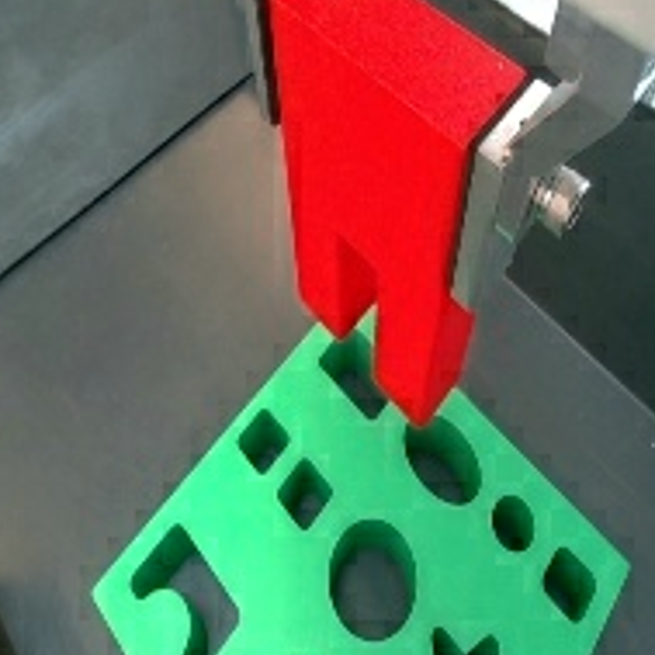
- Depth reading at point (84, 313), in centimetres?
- about 46.0 cm
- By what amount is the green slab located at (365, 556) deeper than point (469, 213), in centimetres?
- about 26.1 cm
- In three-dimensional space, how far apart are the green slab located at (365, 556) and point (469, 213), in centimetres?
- about 29.4 cm
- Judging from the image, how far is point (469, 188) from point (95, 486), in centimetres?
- about 36.8 cm
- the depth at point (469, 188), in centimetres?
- about 11.1 cm
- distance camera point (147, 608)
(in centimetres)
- about 32.1 cm
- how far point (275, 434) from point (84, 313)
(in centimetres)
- about 19.3 cm
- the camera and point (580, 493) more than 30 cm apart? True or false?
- true
